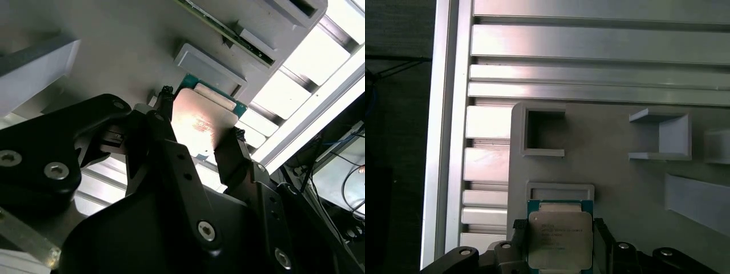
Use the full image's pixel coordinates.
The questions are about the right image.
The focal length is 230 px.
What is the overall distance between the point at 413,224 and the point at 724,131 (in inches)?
48.18

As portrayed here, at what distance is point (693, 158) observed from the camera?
0.665ft

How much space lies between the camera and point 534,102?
215mm

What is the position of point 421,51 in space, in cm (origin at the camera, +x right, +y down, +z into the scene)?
(-61.7, -43.2, 110.5)

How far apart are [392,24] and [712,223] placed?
145.4 centimetres

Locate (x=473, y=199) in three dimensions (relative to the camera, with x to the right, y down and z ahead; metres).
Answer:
(-0.069, 0.056, 0.212)

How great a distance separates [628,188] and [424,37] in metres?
1.257

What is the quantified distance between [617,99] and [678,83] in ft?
0.198

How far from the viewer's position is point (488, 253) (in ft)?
0.371

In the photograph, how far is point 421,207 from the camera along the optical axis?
3.444 ft

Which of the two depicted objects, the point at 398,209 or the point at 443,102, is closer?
the point at 443,102

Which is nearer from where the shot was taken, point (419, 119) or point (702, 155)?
point (702, 155)

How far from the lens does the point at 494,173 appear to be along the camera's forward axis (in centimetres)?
21.2

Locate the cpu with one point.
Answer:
(559, 240)

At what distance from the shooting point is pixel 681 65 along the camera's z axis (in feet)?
0.704

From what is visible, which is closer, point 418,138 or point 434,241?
point 434,241

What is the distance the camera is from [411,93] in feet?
3.558

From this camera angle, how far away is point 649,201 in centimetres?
20.1
